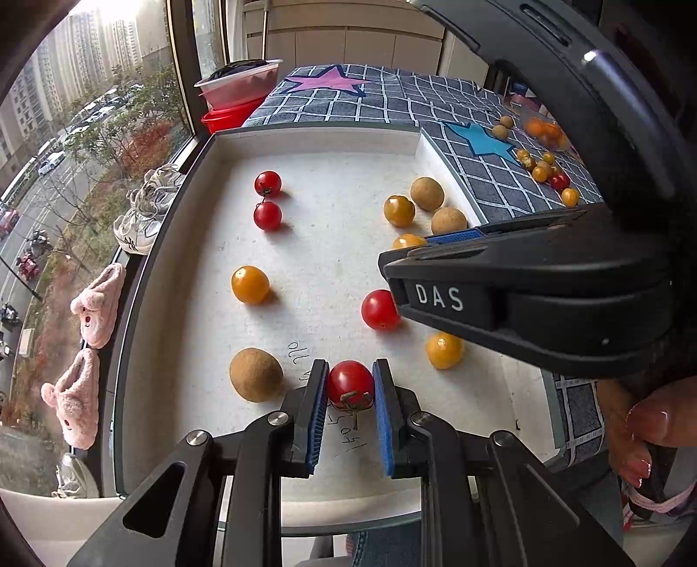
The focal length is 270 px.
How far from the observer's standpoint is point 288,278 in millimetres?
157

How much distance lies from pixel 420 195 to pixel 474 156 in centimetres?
16.0

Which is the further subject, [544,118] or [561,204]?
[544,118]

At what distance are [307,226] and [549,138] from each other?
0.490m

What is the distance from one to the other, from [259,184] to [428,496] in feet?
0.680

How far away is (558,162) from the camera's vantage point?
0.323 metres

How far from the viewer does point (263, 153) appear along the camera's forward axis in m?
0.227

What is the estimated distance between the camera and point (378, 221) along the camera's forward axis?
0.188 meters

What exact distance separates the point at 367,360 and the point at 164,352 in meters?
0.114

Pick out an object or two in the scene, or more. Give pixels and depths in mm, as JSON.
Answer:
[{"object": "shallow white cardboard tray", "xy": [314, 135], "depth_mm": 222}, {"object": "small glossy red cherry tomato", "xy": [350, 380], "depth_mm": 107}]

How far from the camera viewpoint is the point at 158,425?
102 mm

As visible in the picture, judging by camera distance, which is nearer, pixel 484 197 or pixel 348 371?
pixel 348 371

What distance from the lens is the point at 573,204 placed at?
0.233 metres

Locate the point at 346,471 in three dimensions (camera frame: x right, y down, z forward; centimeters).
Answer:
(-0.2, 8.0, 10.6)

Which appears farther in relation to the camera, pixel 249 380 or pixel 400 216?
pixel 400 216

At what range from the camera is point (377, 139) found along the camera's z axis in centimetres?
23.0

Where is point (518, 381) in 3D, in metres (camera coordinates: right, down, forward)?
(0.093, 0.047, 0.125)

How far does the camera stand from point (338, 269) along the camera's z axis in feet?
0.535
